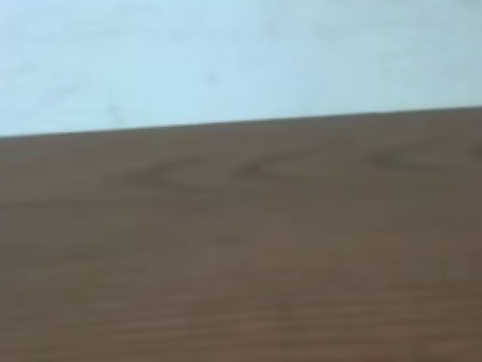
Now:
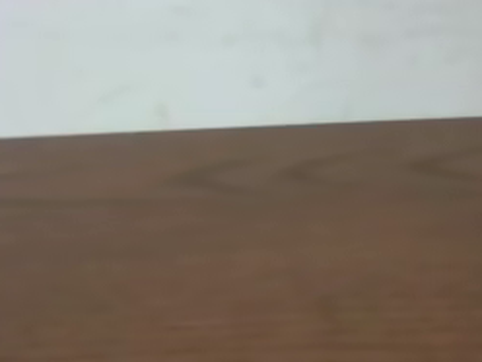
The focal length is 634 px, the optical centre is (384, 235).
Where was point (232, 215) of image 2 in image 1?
[186, 214]
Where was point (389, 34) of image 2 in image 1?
[344, 28]
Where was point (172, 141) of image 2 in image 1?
[124, 140]
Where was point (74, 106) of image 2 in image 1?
[21, 106]
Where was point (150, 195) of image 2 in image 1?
[102, 196]
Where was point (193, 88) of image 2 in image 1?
[145, 86]
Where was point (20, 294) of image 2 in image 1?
out of view
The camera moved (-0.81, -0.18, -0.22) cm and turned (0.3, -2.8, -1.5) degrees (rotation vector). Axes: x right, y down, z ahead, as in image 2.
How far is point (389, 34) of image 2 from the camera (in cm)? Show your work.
In image 1: (344, 28)
Lens distortion: small
Corrected for the turn = (344, 28) rotated by (-0.3, 2.8, 1.5) degrees = (380, 31)
Shift in x = 380 - 389 = -9 px, too small to triangulate
Depth ≈ 58.2 cm
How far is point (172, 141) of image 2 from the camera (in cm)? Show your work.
In image 1: (124, 140)
Lens distortion: small
Corrected for the turn = (124, 140) rotated by (-0.3, 2.8, 1.5) degrees = (162, 139)
Shift in x = 162 - 172 = -10 px
Pixels from centre = 162 - 384 = -222 px
Depth = (focal length · move right - pixels from centre · move ahead) / shift = (634 · (-0.81) - (-222) · (-0.22)) / (-10) = (-513.54 - 48.84) / (-10) = -562.38 / (-10) = 56.2 cm
